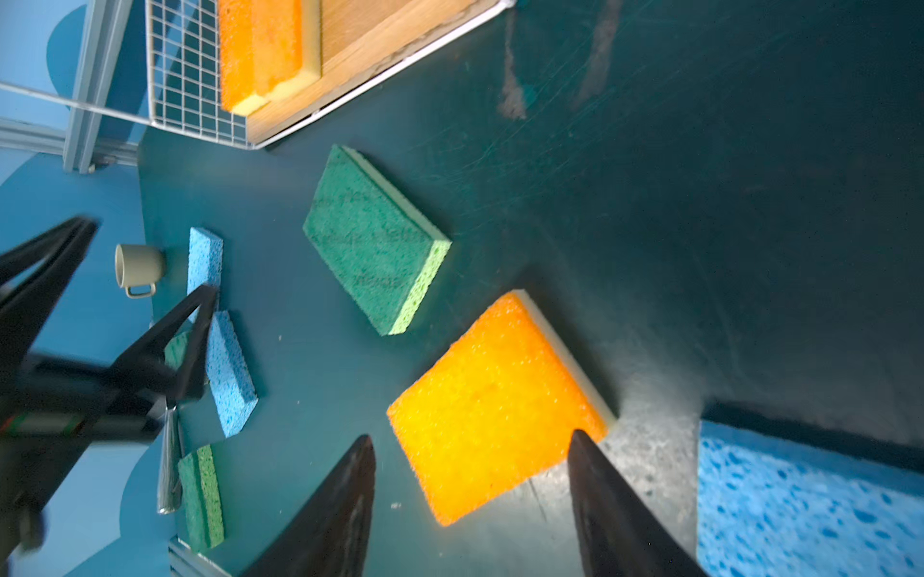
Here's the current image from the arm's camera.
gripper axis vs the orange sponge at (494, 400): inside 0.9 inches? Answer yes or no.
No
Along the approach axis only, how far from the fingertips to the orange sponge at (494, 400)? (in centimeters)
Approximately 5.4 centimeters.
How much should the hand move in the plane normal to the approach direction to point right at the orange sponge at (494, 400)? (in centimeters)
1.5 centimeters right; 3.7 centimeters down.
